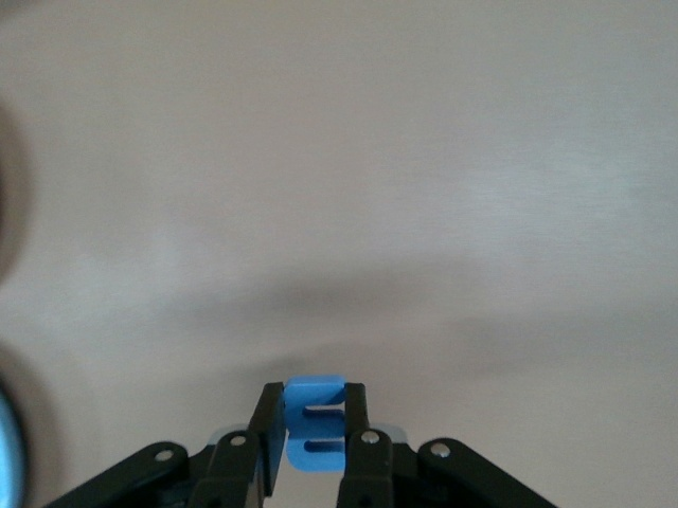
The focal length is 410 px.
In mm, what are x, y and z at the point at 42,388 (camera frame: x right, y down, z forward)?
(-225, 100, 306)

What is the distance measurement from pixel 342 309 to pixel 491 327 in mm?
91

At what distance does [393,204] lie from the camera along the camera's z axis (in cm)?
25.5

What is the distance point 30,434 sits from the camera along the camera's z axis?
308mm

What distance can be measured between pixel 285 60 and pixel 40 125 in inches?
7.61

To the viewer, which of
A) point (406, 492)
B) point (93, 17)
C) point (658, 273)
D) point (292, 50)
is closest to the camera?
point (406, 492)

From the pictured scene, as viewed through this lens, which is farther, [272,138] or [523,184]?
[272,138]

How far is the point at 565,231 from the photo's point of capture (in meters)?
0.237

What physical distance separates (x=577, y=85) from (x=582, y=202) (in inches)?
2.68

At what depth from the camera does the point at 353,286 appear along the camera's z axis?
0.856ft

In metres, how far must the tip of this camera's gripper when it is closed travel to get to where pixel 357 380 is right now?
0.102

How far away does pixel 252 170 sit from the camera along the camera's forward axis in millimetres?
272

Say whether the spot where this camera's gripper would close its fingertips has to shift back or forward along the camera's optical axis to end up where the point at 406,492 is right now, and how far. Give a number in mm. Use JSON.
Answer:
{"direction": "back", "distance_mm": 58}

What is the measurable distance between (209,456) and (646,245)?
247mm

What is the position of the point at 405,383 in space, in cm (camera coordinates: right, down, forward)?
(4.0, 8.0, 25.6)

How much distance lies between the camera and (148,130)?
28.6cm

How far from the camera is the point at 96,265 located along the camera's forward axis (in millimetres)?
296

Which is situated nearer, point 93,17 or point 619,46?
point 619,46

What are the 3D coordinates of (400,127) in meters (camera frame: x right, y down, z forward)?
(0.037, -0.079, 0.254)

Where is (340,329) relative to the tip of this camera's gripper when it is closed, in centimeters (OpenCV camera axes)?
(1.0, -1.2, 9.9)

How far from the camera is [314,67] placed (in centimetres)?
26.3

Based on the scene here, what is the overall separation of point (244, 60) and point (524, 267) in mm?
223

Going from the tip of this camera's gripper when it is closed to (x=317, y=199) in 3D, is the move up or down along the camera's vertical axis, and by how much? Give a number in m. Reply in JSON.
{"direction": "up", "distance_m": 0.096}

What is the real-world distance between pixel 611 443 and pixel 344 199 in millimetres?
213

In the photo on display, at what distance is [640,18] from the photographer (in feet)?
0.748

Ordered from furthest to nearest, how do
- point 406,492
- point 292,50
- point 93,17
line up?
point 93,17, point 292,50, point 406,492

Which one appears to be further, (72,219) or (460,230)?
(72,219)
